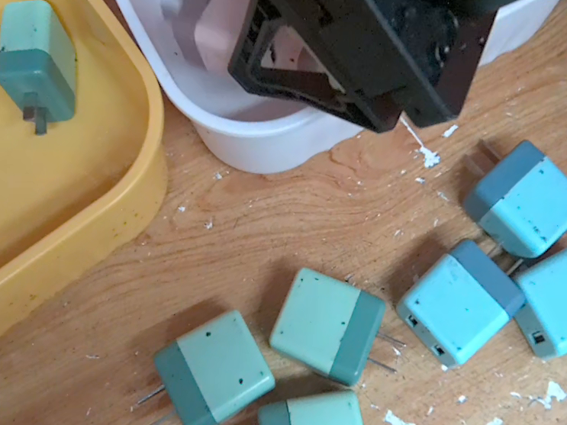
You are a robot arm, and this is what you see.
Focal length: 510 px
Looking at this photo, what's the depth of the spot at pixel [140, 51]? approx. 25.1 cm
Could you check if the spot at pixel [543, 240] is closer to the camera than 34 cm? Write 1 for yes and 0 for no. 1
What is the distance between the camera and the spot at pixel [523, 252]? approx. 26.0 cm
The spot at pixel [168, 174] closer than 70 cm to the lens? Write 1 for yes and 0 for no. 1
